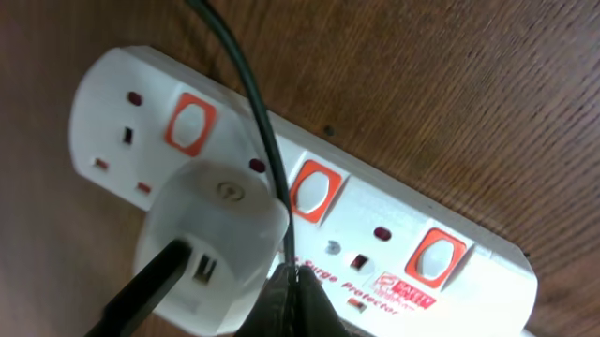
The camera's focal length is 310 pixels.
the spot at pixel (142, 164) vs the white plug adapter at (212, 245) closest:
the white plug adapter at (212, 245)
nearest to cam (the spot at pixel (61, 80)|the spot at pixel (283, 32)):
the spot at pixel (283, 32)
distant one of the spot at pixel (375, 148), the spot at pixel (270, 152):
the spot at pixel (375, 148)
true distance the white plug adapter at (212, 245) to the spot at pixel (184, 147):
4.8 cm
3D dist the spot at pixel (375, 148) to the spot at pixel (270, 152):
4.8 cm
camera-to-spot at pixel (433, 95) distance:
11.7 cm
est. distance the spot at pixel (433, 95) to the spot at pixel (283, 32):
6.4 cm
